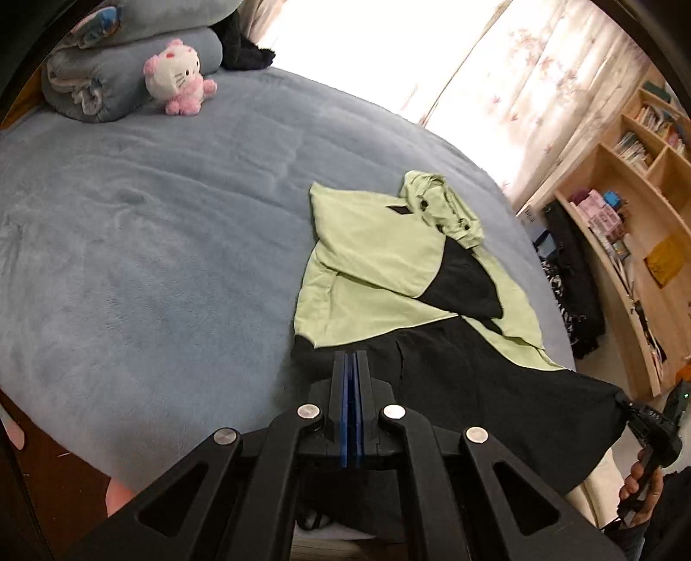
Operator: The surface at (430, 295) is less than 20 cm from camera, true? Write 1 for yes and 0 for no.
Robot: 0
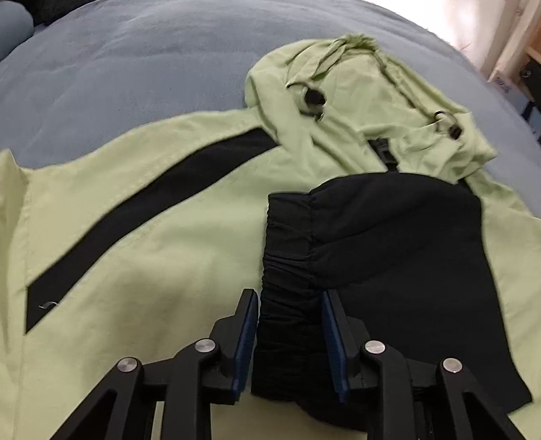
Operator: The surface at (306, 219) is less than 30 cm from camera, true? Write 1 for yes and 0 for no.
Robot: 1
